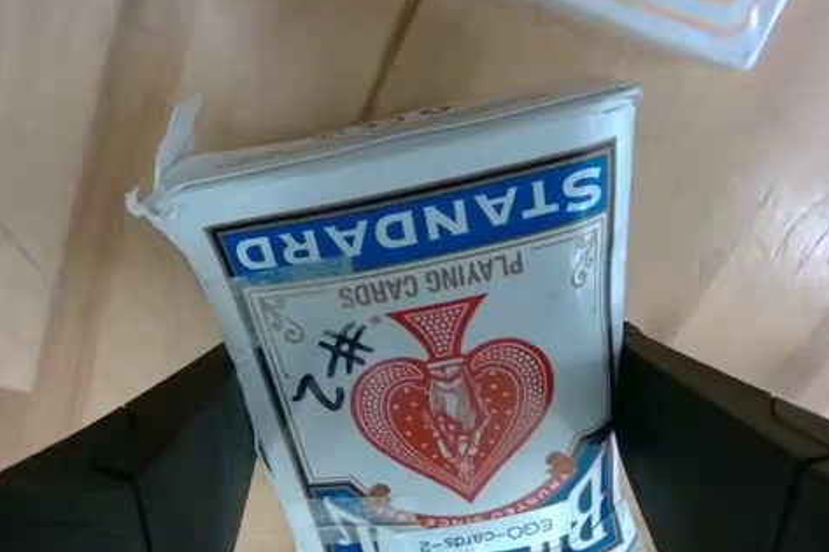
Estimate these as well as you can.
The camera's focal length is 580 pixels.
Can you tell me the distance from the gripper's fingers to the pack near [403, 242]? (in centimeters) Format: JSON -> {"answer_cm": 3.8}
